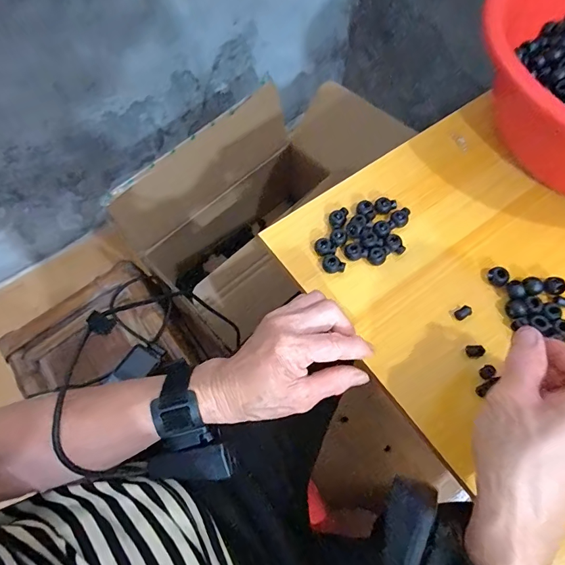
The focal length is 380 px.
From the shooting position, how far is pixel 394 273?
1.225ft

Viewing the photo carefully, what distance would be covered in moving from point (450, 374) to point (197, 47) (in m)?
0.805

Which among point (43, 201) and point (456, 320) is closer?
point (456, 320)

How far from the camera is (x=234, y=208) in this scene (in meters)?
0.863

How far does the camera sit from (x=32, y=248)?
0.930 metres

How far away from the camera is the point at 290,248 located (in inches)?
15.43

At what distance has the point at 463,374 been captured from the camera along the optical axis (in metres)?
0.328

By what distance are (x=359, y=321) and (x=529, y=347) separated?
13.5 cm

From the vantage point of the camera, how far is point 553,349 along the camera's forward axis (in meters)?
0.265

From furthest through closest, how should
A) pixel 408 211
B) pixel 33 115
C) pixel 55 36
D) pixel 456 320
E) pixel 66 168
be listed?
1. pixel 66 168
2. pixel 33 115
3. pixel 55 36
4. pixel 408 211
5. pixel 456 320

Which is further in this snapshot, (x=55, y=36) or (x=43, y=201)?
(x=43, y=201)

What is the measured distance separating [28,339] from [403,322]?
60.7 centimetres

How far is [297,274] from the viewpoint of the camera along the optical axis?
38.2cm

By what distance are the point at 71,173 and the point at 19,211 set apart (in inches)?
5.45

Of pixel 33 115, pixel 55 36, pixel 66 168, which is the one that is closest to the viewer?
pixel 55 36

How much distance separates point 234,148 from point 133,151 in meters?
0.303

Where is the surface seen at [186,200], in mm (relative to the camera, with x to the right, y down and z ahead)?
(-188, -162, 755)

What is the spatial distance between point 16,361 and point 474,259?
69.2 cm

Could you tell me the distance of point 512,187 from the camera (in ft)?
1.371

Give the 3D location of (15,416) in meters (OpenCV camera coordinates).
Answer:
(-0.208, 0.104, 0.299)

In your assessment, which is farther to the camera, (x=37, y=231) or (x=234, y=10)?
(x=37, y=231)

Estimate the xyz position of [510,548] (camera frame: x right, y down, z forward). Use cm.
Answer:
(12.0, 14.0, 20.2)

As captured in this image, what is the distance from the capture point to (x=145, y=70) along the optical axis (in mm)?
780
